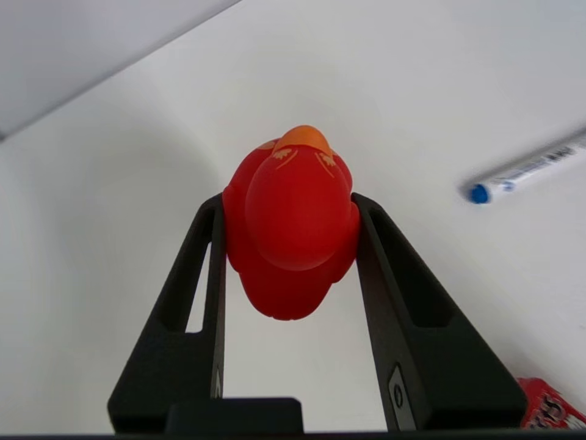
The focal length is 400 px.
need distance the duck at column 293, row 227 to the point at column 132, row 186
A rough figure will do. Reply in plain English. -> distance from the duck at column 293, row 227 to the point at column 132, row 186 is roughly 10 in
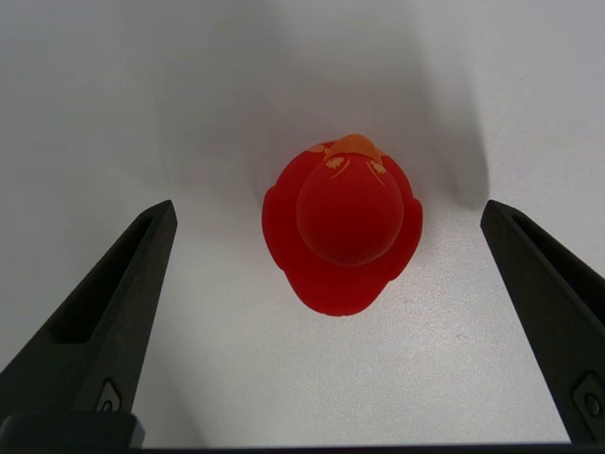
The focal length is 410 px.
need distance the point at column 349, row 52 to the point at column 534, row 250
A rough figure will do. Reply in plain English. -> distance from the point at column 349, row 52 to the point at column 534, row 250 is roughly 3 in
